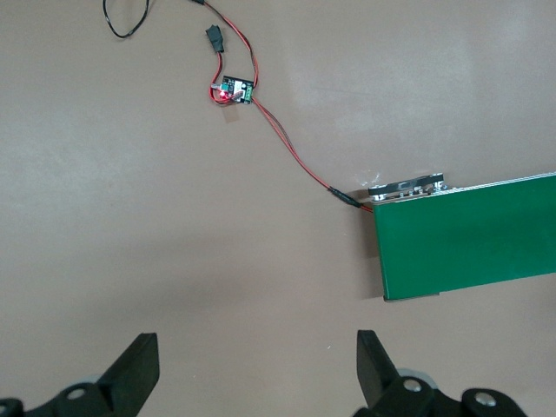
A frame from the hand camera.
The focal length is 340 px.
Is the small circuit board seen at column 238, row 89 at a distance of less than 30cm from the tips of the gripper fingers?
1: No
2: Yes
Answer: 1
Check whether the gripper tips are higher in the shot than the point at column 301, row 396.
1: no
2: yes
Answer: 2
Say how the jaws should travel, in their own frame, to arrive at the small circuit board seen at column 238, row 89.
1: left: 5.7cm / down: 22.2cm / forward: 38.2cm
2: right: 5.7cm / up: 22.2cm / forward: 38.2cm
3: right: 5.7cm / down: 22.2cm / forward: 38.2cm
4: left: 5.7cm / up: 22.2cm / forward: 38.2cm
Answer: 4
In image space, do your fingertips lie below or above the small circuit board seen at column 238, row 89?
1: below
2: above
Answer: 1
